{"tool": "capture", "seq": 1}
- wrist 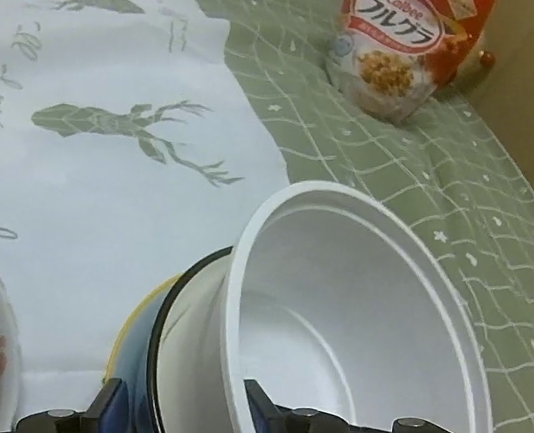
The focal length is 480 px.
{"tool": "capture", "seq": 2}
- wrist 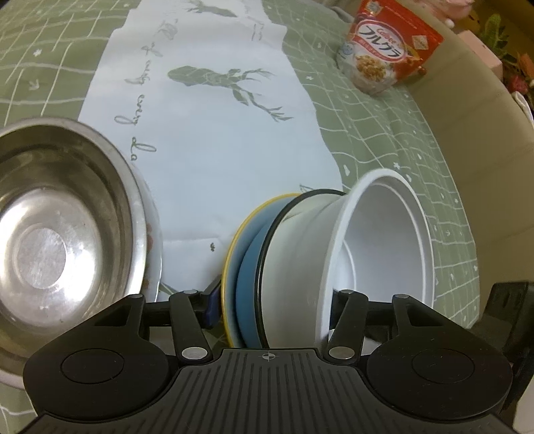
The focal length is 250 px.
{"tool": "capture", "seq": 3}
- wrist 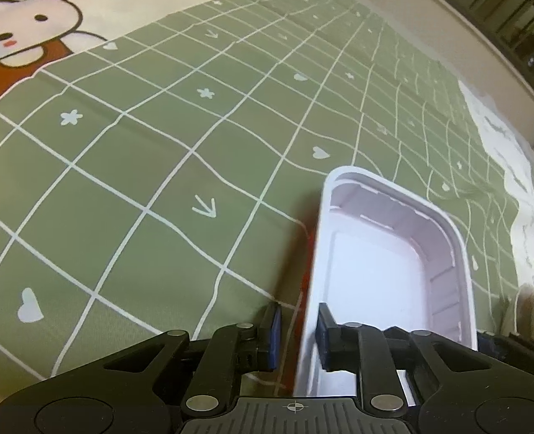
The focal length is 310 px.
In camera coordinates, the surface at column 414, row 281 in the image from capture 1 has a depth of 20.1 centimeters.
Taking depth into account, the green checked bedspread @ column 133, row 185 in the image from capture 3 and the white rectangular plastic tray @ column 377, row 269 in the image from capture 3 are 15.1 centimeters apart.
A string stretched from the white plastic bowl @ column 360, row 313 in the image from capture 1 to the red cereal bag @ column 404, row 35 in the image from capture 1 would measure 49.6 centimeters.
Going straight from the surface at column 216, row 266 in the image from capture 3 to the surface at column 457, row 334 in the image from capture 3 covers 14.7 centimeters.
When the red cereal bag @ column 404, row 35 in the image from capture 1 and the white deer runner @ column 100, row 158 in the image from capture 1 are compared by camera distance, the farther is the red cereal bag.
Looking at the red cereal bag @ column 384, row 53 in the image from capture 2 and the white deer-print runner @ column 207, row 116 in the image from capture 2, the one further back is the red cereal bag.
